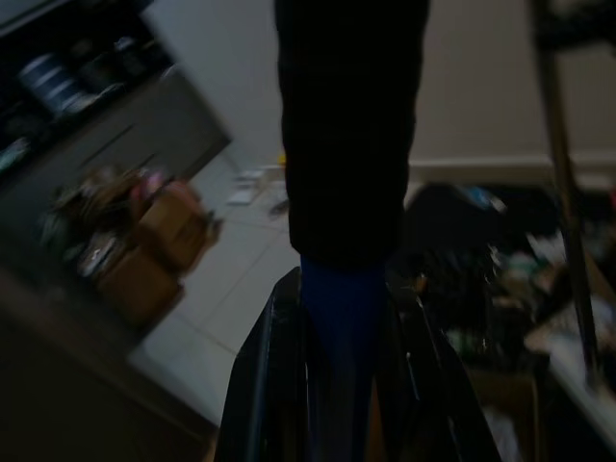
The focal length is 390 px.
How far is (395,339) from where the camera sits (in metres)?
0.07

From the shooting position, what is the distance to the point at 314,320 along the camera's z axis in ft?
0.26

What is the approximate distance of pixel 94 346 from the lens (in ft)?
2.69

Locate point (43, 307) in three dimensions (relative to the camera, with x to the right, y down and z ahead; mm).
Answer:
(-577, 162, 824)

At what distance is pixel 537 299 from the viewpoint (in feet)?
2.69

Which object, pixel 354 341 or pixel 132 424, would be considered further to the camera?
pixel 132 424

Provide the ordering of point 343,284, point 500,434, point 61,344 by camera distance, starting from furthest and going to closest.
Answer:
point 61,344
point 500,434
point 343,284

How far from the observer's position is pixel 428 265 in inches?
36.75

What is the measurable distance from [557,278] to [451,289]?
0.729ft

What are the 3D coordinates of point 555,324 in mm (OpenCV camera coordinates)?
(499, 187, 774)

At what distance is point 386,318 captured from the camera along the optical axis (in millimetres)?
77

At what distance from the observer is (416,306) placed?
3.16 inches

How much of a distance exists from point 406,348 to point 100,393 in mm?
931

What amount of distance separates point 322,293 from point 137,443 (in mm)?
971

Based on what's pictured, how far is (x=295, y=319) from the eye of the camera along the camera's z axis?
7.3 cm

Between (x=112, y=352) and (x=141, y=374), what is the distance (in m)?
0.08

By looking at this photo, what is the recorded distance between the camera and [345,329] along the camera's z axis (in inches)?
3.04

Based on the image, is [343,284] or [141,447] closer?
[343,284]

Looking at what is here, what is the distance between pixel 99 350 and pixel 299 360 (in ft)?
2.98

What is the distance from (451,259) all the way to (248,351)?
0.92m

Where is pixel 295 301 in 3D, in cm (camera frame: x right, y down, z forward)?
(-0.3, 1.4, 7.6)

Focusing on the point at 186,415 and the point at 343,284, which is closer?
the point at 343,284

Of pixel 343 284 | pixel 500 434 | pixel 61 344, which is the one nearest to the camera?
pixel 343 284
